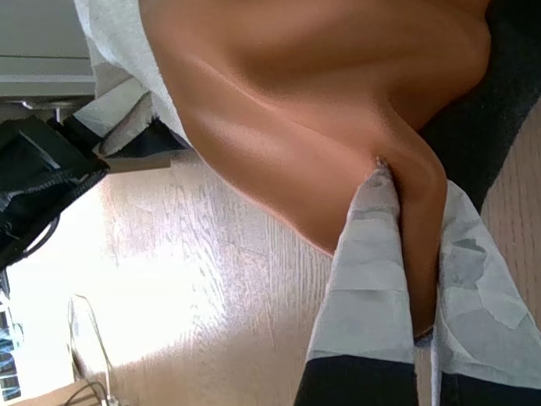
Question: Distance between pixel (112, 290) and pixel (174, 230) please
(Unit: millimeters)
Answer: 490 millimetres

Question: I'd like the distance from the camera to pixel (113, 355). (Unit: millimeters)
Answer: 1428 millimetres

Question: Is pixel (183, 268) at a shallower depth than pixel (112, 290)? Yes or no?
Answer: yes

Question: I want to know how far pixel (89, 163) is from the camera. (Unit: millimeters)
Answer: 400 millimetres

